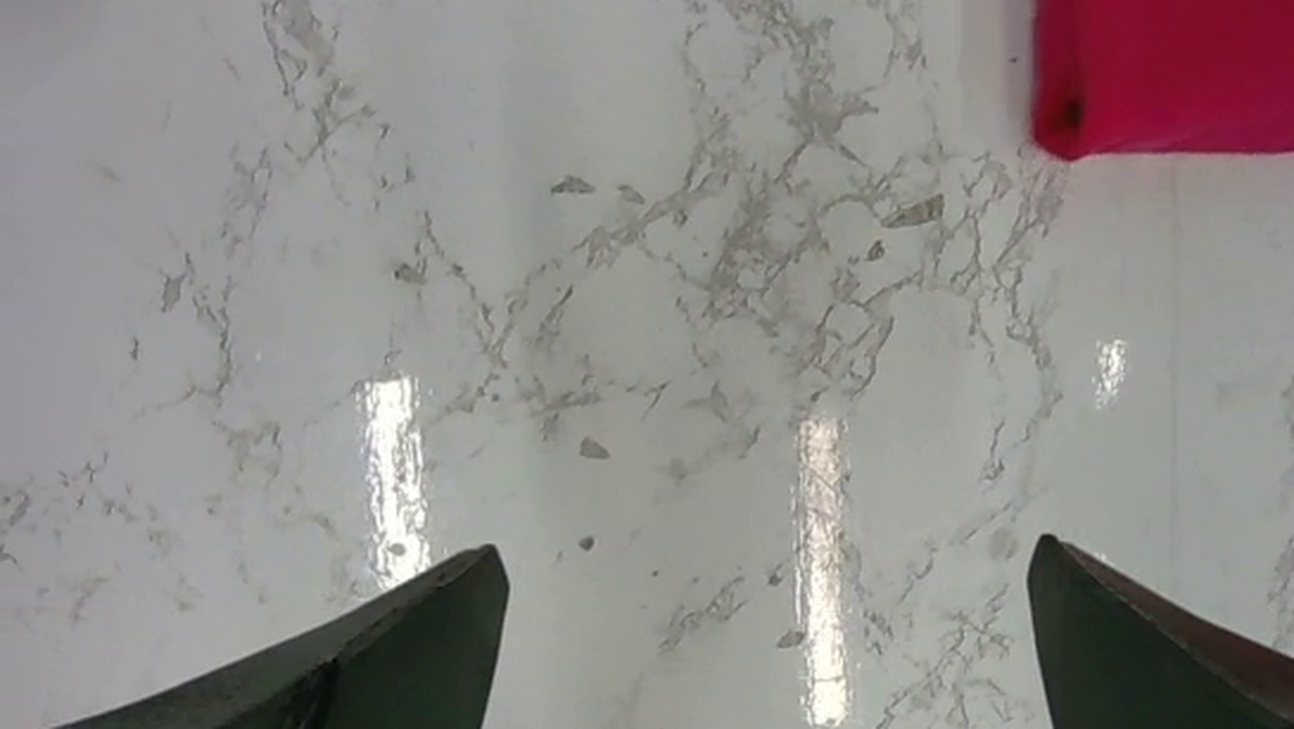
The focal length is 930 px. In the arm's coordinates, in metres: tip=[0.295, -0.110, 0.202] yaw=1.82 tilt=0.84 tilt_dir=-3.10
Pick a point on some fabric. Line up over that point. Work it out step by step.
Fabric: pixel (1221, 15)
Where the gripper would land: (648, 473)
Error right in the picture ≈ 0.200 m
Error up in the picture ≈ 0.162 m
Picture right, in the arm's axes = (cos(yaw), sin(yaw)) = (cos(1.82), sin(1.82)) = (-0.247, 0.969)
Picture up, in the arm's axes = (-sin(yaw), cos(yaw)) = (-0.969, -0.247)
Move = error right × picture right + error up × picture up = 0.200 × (-0.247, 0.969) + 0.162 × (-0.969, -0.247) = (-0.206, 0.154) m
Goal = tip + move = (0.295, -0.110) + (-0.206, 0.154) = (0.089, 0.044) m
Length of the move = √((-0.206)² + 0.154²) = 0.257 m
Lined up already (within 0.02 m)? 0.257 ≥ 0.02, so no
